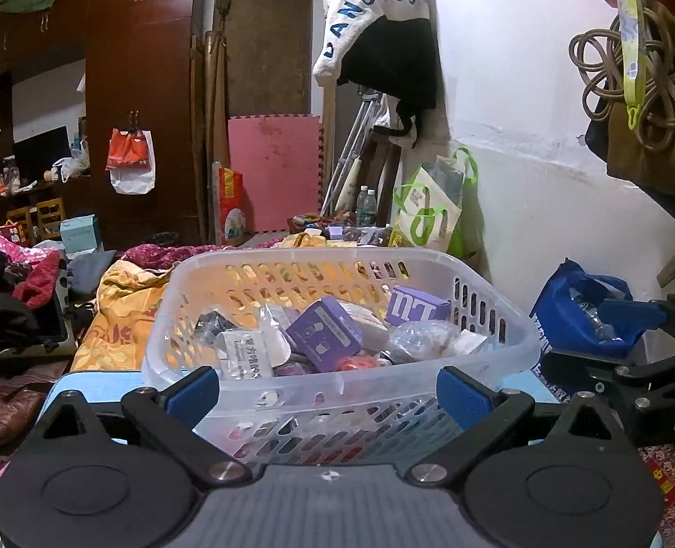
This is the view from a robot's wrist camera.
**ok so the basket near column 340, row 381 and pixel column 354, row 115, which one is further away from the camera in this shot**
pixel column 354, row 115

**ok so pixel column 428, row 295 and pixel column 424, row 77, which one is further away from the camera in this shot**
pixel column 424, row 77

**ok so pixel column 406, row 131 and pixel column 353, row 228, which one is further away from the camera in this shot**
pixel column 353, row 228

